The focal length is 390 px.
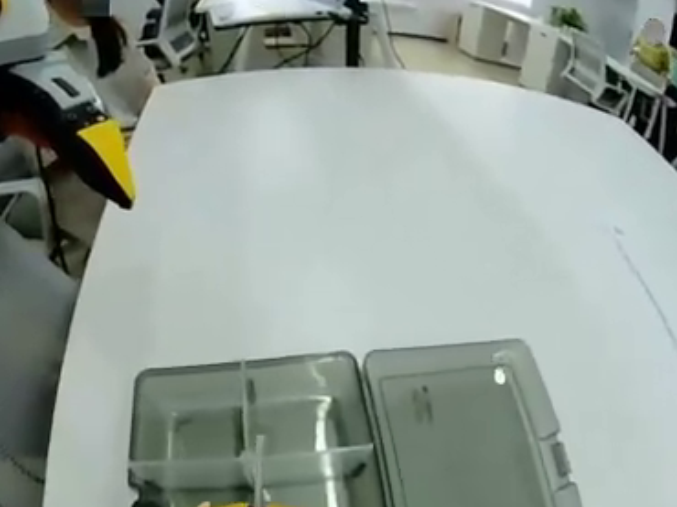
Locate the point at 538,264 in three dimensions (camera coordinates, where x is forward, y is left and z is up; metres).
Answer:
(0.338, -0.193, -0.001)

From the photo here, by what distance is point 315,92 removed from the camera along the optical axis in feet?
1.929

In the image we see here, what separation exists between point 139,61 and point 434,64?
348.1 centimetres

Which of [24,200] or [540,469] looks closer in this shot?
[540,469]

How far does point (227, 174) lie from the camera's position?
0.396m

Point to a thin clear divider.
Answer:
(257, 480)

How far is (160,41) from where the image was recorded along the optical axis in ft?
6.358

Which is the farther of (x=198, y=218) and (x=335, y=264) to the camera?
(x=198, y=218)

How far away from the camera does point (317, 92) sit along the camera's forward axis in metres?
0.588

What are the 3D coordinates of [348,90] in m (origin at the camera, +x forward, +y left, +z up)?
(0.606, -0.027, 0.271)

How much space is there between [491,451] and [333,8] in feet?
2.569

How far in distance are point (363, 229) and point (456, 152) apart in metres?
0.217

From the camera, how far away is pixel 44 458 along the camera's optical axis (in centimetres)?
17.8

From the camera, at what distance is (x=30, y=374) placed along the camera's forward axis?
0.201 m

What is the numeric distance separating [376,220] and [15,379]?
1.059ft

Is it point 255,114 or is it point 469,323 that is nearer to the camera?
point 469,323

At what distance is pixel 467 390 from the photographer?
0.209m

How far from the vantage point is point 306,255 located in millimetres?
313
